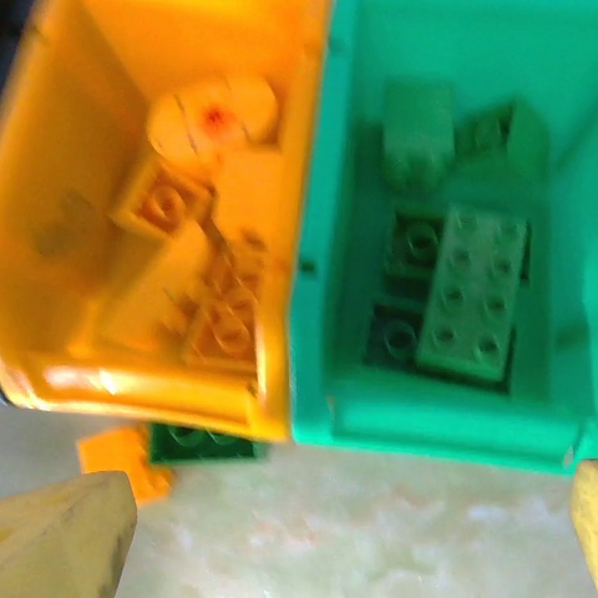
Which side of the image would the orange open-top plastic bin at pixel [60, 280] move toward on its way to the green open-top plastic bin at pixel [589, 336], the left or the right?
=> right
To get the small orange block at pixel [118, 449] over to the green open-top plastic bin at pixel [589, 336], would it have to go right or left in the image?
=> right
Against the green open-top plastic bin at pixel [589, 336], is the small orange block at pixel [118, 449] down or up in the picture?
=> down
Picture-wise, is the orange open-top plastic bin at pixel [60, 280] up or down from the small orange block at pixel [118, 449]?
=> up
